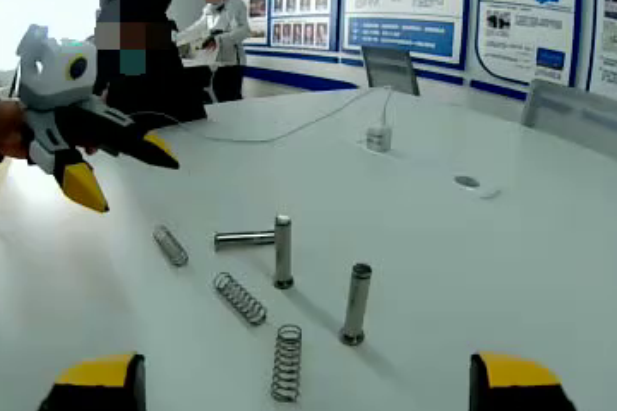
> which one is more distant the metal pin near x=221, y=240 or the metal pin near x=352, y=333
the metal pin near x=221, y=240
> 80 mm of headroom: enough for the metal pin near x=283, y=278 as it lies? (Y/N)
Y
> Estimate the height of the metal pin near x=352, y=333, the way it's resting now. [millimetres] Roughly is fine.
56 mm
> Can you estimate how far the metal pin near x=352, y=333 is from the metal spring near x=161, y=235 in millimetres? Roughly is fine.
195 mm
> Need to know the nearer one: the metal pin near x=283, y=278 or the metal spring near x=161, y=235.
the metal pin
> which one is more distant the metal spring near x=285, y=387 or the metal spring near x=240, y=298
the metal spring near x=240, y=298
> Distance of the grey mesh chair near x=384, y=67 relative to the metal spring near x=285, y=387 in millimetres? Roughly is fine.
2152 mm
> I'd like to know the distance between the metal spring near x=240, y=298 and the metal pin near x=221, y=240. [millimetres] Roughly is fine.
84 mm
